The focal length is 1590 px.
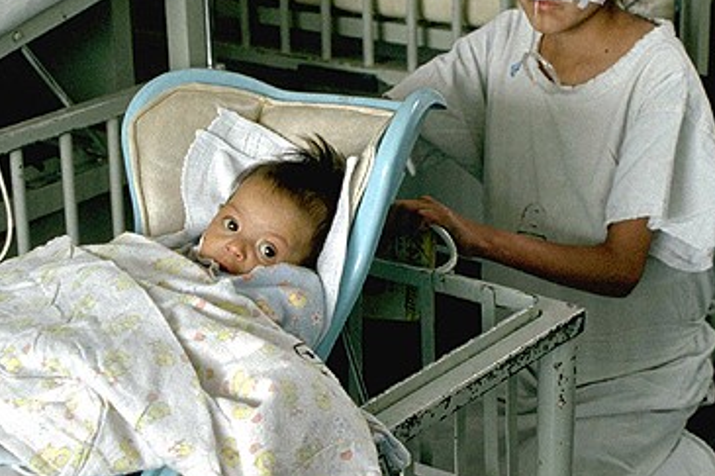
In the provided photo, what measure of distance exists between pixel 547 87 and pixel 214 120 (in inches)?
16.8

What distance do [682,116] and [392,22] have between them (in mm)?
869

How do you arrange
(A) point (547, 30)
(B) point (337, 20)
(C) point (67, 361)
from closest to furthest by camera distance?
(C) point (67, 361) → (A) point (547, 30) → (B) point (337, 20)

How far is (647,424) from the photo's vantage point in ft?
6.45

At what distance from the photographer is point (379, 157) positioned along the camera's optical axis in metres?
1.65

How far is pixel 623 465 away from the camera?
1941 millimetres

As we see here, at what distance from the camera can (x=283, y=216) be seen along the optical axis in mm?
1651

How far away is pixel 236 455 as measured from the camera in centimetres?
128

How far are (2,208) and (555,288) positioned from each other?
0.77 m

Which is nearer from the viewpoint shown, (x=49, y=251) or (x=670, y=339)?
(x=49, y=251)

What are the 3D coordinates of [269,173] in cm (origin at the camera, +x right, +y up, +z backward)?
(-9, 7, -167)

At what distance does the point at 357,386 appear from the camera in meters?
1.87

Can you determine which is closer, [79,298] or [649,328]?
[79,298]

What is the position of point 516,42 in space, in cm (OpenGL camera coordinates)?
(20, 25, -204)

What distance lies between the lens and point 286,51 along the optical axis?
2673 mm

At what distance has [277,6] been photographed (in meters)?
2.78

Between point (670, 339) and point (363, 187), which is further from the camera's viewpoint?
point (670, 339)

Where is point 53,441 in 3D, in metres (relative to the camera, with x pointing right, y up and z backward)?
(-0.25, -0.17, -1.34)

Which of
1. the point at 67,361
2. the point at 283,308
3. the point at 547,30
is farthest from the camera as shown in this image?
the point at 547,30

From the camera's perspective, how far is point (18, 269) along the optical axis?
1529mm

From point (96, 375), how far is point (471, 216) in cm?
140

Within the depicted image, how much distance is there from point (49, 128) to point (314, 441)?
830mm

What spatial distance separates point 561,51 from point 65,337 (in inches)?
34.5
